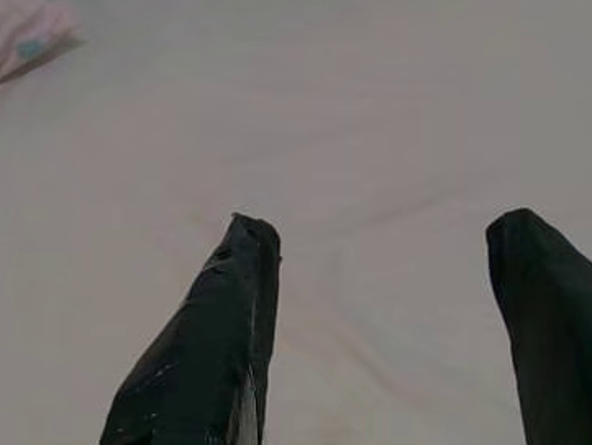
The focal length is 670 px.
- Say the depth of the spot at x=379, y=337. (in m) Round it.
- 0.54 meters
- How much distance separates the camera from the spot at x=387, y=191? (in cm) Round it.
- 65 centimeters
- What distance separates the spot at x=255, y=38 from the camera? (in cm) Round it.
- 87 centimeters
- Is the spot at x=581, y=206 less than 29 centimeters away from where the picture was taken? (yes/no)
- no
